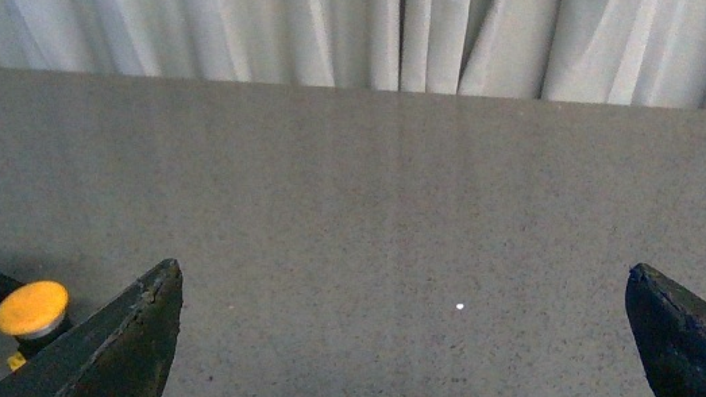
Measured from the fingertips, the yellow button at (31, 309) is 298 mm away.
